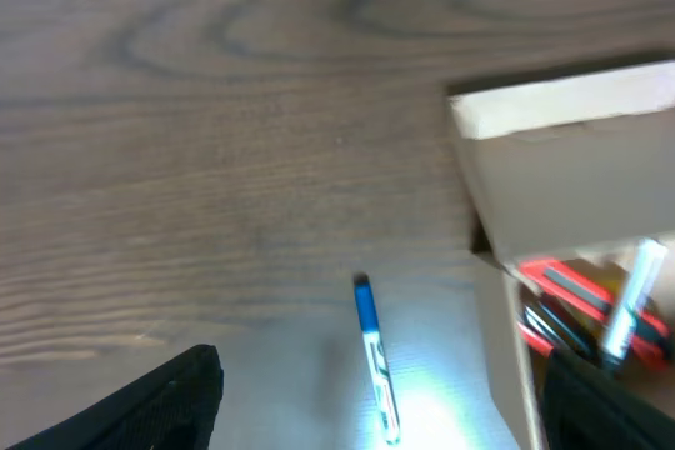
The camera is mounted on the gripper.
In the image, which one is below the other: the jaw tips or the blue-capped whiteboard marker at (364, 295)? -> The jaw tips
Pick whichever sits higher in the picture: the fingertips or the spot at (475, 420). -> The fingertips
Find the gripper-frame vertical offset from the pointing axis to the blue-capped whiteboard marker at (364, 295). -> Down by 13.3 centimetres
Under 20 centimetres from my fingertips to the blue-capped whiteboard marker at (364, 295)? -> No
